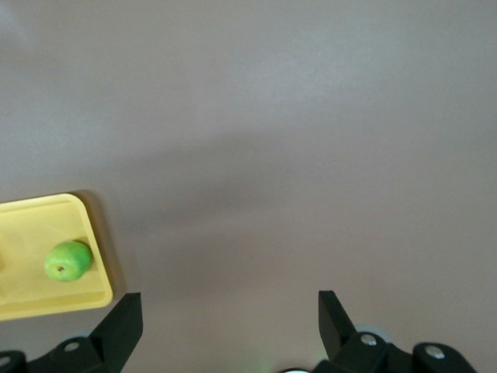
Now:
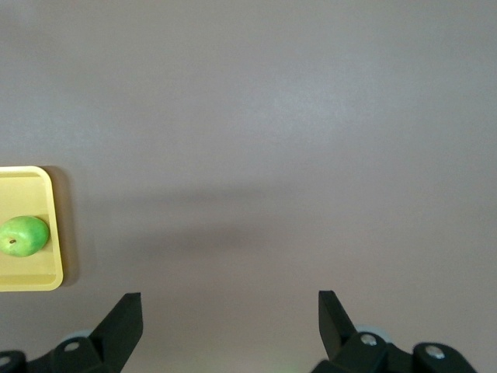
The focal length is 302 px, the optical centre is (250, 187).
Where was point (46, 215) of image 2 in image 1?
[85, 237]
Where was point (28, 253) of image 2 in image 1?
[77, 277]
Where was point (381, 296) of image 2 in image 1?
[421, 271]
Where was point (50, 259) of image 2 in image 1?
[97, 277]
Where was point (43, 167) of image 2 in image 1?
[74, 193]
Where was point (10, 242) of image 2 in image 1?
[58, 269]
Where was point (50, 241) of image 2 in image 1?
[93, 261]
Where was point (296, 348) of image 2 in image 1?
hidden
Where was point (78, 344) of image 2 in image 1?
on the gripper
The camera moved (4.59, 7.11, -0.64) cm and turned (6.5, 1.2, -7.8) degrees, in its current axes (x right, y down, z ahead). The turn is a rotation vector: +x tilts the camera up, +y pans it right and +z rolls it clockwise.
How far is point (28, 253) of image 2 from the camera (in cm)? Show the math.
In image 1: (77, 277)
Lens distortion: small
With the camera's turn undone = (77, 277) rotated by (-6.5, -1.2, 7.8) degrees = (48, 291)
Shift in y = 291 - 253 = 38 px
Pixels from centre = 291 - 187 = 104 px
Depth = (focal length * move down - pixels from centre * move ahead) / shift = (302 * 7.11 - 104 * (-0.64)) / 38 = (2147.22 - (-66.56)) / 38 = 2213.78 / 38 = 58.3 cm
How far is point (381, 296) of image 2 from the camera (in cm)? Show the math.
In image 1: (421, 271)
Lens distortion: small
With the camera's turn undone = (421, 271) rotated by (-6.5, -1.2, 7.8) degrees = (404, 331)
Shift in y = 331 - 296 = 35 px
Pixels from centre = 331 - 187 = 144 px
Depth = (focal length * move down - pixels from centre * move ahead) / shift = (302 * 7.11 - 144 * (-0.64)) / 35 = (2147.22 - (-92.16)) / 35 = 2239.38 / 35 = 64.0 cm
